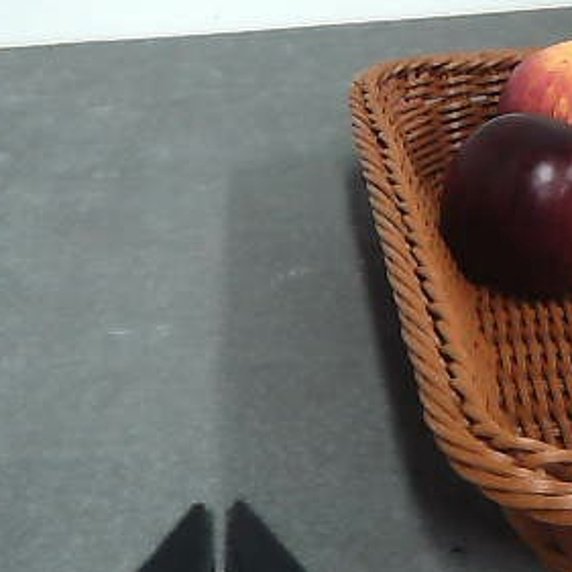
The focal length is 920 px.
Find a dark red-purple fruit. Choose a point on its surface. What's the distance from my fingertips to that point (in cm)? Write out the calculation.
Where the fingertips would meet: at (228, 530), depth ≈ 12.3 cm
Dark red-purple fruit: at (528, 194), depth ≈ 32.0 cm
Ahead = object depth - fingertip depth = 32.0 - 12.3 = 19.7 cm
Right of the fingertips ≈ 10.5 cm
Down from the fingertips ≈ -6.9 cm
Total distance = √(ahead² + right² + down²) = √(19.7² + 10.5² + (-6.9)²) = 23.4 cm
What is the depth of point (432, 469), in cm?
29.1
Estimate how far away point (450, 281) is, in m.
0.336
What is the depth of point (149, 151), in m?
0.524
